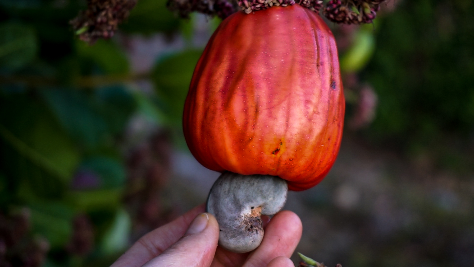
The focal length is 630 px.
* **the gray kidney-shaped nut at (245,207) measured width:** 23 mm
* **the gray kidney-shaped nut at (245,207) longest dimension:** 32 mm
